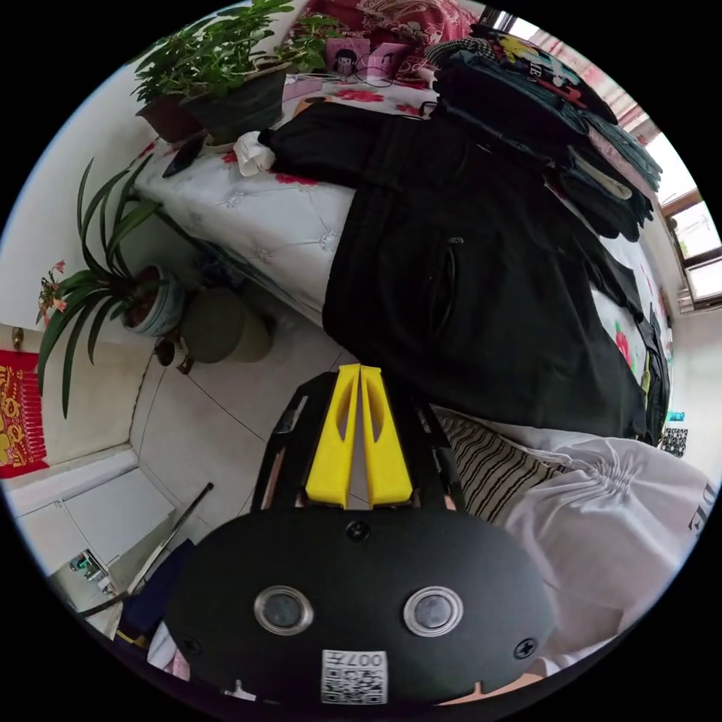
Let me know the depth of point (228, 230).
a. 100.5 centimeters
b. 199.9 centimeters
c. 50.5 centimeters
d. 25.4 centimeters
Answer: d. 25.4 centimeters
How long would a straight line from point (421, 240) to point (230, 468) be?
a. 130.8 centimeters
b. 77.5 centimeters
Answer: a. 130.8 centimeters
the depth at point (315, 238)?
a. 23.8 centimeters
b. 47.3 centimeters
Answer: a. 23.8 centimeters
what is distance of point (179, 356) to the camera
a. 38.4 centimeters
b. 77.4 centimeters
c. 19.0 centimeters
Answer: b. 77.4 centimeters
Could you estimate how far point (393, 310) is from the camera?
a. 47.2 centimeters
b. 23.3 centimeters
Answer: b. 23.3 centimeters
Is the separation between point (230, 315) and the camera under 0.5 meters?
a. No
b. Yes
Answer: a. No
